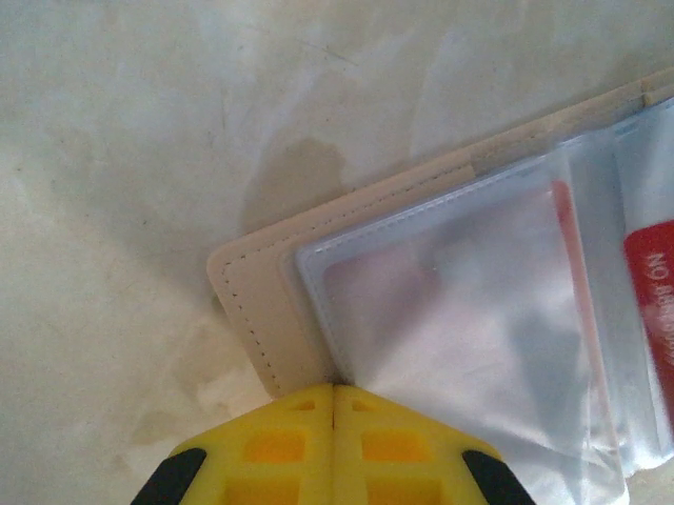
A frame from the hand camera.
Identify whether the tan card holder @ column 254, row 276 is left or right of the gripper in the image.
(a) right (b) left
b
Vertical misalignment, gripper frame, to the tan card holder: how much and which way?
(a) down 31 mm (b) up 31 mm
b
